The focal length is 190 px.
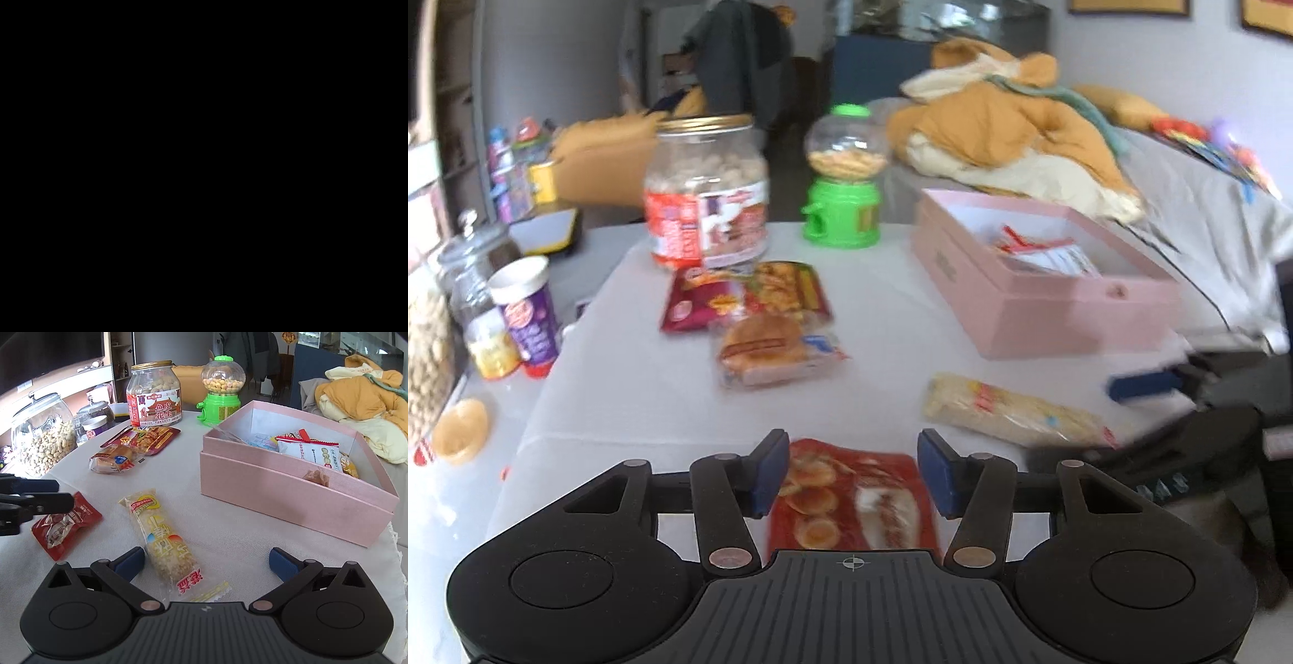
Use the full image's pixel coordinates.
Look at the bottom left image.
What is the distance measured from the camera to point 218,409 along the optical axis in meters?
0.34

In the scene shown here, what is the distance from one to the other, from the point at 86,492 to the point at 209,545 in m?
0.18

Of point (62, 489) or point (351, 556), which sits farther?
point (62, 489)

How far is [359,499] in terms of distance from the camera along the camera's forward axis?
12.5 centimetres

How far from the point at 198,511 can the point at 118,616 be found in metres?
0.15

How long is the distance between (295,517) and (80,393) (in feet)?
7.67

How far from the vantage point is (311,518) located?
161 millimetres

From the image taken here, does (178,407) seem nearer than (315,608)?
No

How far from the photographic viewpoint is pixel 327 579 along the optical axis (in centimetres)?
7.2

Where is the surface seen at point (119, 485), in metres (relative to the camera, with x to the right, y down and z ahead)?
(-0.109, -0.023, 0.223)

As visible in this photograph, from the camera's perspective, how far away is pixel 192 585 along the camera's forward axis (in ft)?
0.39

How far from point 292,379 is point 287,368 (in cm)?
113.9

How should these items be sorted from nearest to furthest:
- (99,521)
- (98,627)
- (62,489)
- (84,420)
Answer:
1. (98,627)
2. (99,521)
3. (62,489)
4. (84,420)

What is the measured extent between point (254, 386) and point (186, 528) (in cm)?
405.9

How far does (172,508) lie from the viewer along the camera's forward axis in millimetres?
193

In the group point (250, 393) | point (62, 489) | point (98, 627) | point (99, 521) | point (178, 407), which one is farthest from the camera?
point (250, 393)

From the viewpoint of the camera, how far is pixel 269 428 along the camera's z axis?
30.2 centimetres

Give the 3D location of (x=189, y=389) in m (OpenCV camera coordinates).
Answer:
(-0.139, -0.944, 1.365)

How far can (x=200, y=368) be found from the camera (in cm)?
127.1

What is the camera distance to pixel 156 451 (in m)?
0.28

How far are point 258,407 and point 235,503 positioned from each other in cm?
20.2

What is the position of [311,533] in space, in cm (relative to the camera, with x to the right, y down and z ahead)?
(10.3, 3.0, 16.5)

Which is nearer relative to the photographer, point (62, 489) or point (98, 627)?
point (98, 627)
